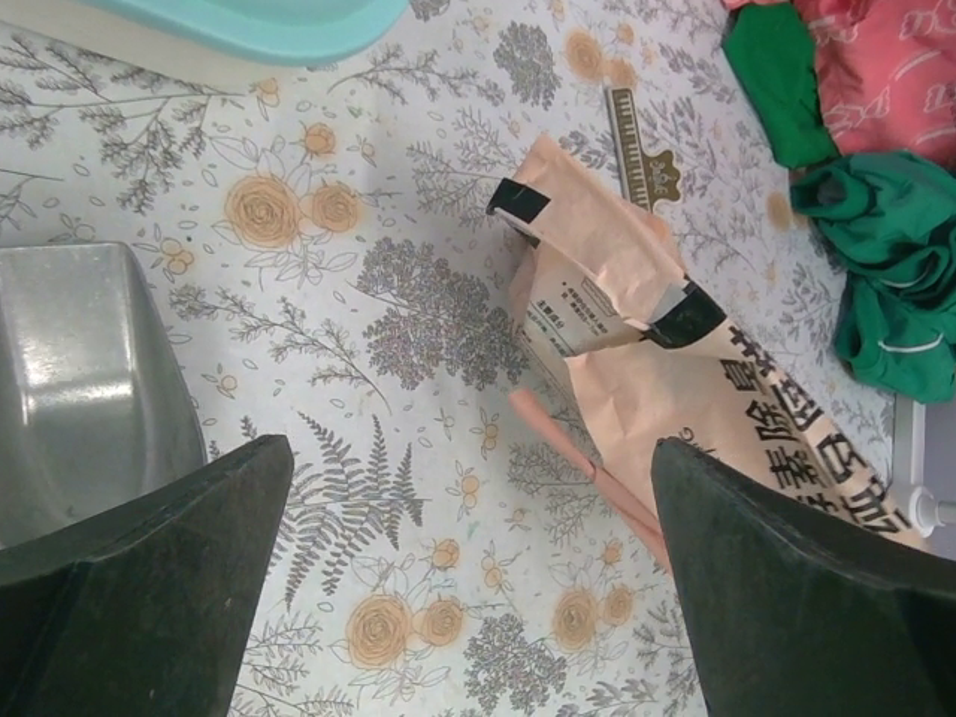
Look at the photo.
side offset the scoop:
0.177 meters left
